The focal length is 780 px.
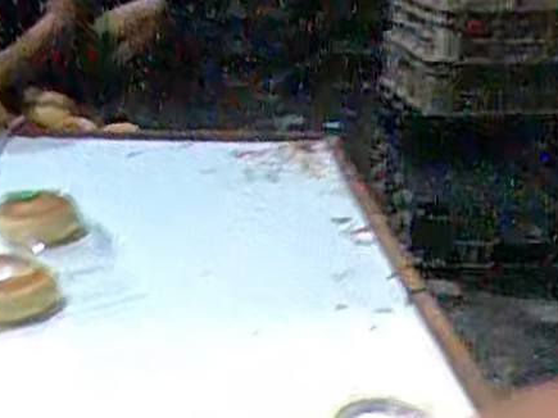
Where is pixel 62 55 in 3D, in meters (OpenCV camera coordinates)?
(-0.395, -0.279, 1.439)

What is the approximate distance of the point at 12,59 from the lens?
1498mm

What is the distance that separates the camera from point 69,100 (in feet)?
4.92

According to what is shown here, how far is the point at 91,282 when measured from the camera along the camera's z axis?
0.90 m

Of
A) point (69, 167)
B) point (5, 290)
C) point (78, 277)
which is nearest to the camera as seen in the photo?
point (5, 290)

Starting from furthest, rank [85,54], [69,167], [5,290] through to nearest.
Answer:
[85,54], [69,167], [5,290]

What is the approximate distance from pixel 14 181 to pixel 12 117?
44.5 cm

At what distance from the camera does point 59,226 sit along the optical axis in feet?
3.00

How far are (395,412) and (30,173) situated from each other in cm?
75.3

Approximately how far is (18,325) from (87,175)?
453 millimetres

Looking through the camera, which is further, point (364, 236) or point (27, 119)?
point (27, 119)

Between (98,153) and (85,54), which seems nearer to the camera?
(98,153)

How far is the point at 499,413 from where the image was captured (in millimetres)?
209

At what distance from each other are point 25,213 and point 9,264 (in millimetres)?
97

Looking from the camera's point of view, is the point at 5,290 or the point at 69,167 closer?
the point at 5,290

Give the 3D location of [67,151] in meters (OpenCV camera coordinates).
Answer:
(-0.329, -0.089, 1.229)

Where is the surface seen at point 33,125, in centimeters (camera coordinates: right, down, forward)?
(-47.4, -16.3, 153.1)

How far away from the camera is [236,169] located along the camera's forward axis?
1.17 meters

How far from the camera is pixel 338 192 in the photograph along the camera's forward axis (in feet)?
3.51

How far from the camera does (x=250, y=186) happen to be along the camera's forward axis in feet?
3.76

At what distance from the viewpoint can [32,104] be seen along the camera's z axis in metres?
1.53

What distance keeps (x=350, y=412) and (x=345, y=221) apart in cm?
40.9

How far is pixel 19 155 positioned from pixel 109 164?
0.466 feet
